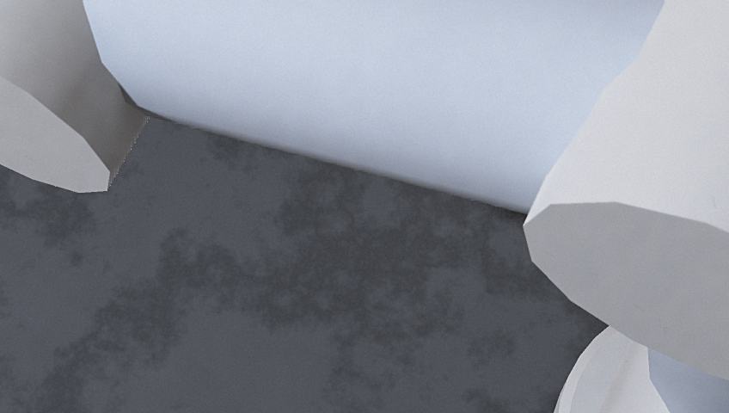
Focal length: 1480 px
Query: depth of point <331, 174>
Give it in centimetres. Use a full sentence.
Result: Along the camera's viewing axis, point <331, 174> is 64.4 cm out.
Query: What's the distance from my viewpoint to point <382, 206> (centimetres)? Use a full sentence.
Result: The camera sees point <382, 206> at a depth of 63.8 cm.
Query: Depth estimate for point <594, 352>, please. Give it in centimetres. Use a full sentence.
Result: The distance between the camera and point <594, 352> comes out to 57.9 cm.
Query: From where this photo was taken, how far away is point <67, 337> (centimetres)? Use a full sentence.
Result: Looking through the camera, point <67, 337> is about 61.9 cm away.
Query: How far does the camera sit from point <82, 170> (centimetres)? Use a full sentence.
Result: The image puts point <82, 170> at a depth of 40.0 cm.
